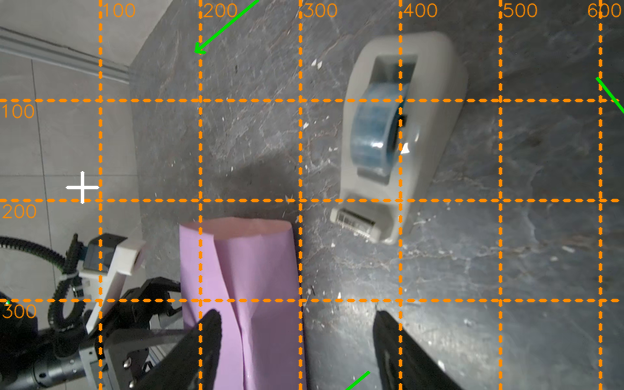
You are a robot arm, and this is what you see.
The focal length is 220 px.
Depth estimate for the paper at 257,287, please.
185 millimetres.
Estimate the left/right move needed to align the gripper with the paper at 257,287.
34 millimetres to the left.
